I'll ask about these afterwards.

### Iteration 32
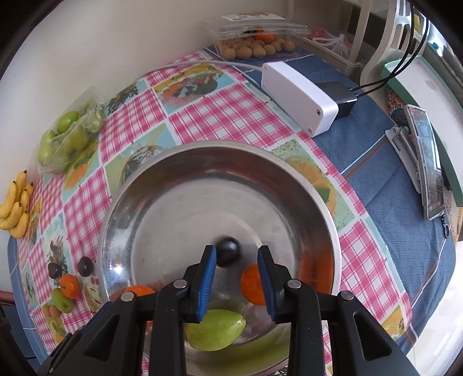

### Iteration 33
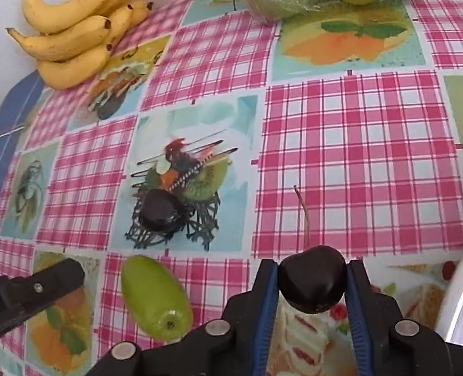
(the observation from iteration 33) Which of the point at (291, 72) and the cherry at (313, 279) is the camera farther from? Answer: The point at (291, 72).
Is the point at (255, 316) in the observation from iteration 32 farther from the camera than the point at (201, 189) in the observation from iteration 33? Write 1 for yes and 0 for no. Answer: 0
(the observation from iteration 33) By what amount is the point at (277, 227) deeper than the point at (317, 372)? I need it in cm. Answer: 4.2 cm.
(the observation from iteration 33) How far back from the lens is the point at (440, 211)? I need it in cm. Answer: 14.0 cm.
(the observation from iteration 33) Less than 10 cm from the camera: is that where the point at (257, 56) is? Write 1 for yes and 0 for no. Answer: 0
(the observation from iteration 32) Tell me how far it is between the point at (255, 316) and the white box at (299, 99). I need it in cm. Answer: 23.7 cm.
